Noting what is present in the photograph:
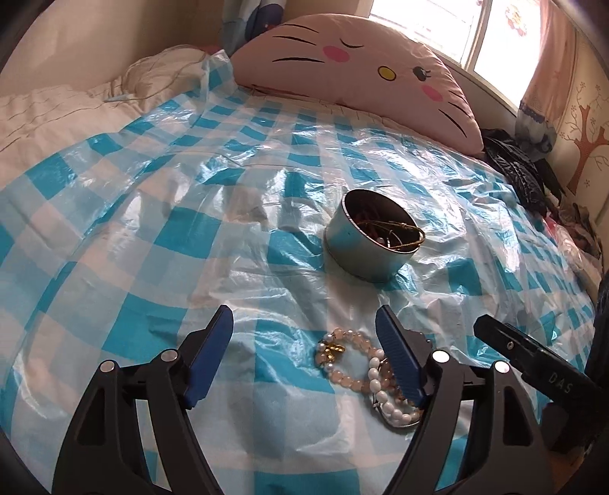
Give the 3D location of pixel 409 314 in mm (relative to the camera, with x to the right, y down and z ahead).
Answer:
(103, 63, 202)

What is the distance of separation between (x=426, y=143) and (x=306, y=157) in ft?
1.851

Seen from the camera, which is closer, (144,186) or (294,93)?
(144,186)

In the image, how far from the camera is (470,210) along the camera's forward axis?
0.435 metres

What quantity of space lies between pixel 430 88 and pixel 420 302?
34.37 inches

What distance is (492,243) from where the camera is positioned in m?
0.331

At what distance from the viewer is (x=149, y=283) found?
16.3cm

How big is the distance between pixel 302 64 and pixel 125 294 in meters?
0.834

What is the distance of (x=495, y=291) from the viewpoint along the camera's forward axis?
0.245 meters

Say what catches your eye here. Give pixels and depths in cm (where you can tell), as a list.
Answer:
- round metal tin (362, 251): 21.5 cm
- window (468, 27)
- gold bangle (409, 237)
- pale pink bracelet (344, 374)
- blue-and-white checked plastic sheet (152, 236): 19.1 cm
- white quilt (45, 110)

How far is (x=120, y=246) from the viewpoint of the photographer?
16.2cm

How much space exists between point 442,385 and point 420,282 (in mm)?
215

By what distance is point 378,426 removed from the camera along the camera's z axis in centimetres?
11.9

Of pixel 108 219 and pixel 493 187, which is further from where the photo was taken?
pixel 493 187

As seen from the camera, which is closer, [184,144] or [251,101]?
[184,144]

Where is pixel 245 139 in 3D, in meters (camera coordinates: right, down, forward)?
(-0.107, -0.204, 0.400)

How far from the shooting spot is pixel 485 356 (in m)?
0.174

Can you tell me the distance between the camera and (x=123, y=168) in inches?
8.76
